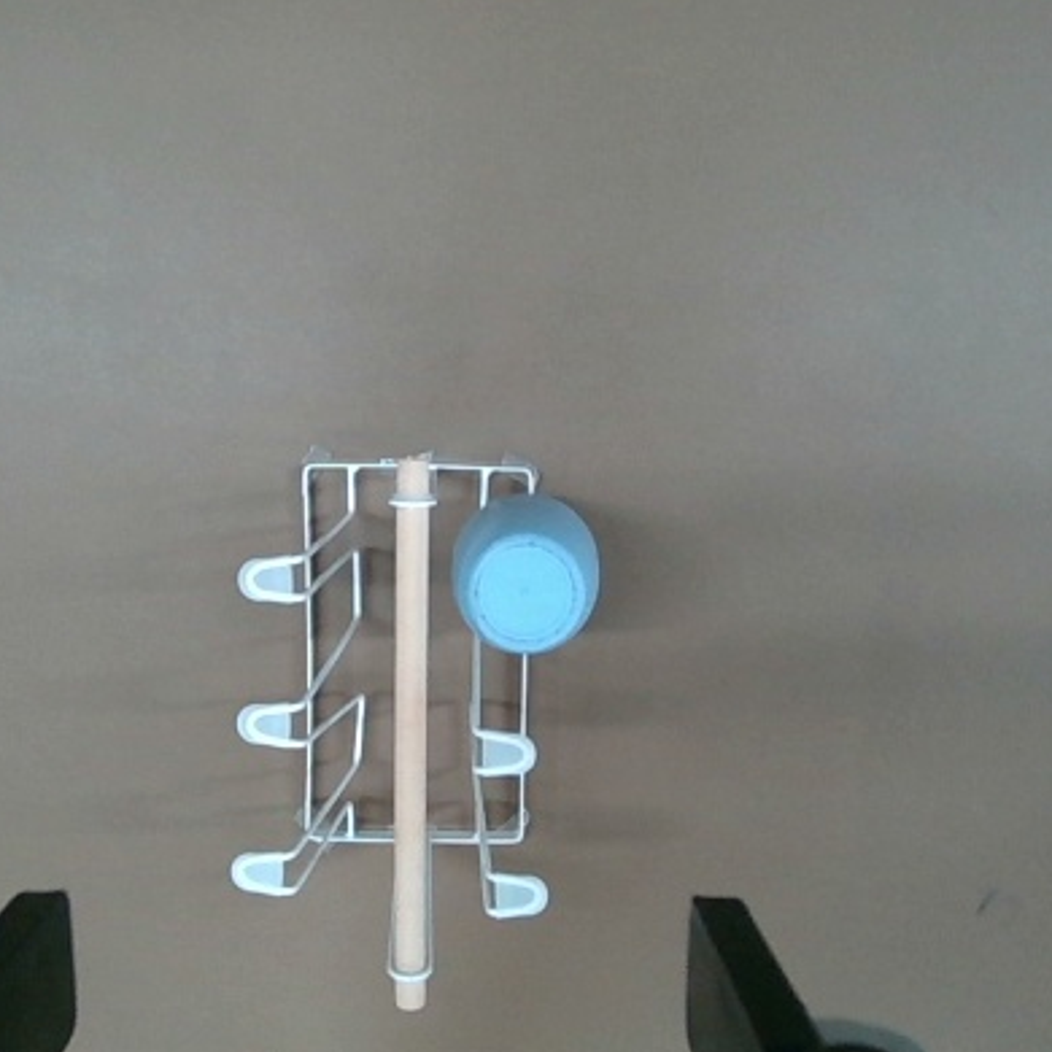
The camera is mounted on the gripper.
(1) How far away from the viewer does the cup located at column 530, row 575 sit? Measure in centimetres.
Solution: Approx. 45.5 centimetres
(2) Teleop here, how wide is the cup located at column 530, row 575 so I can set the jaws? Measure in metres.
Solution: Approx. 0.064 metres
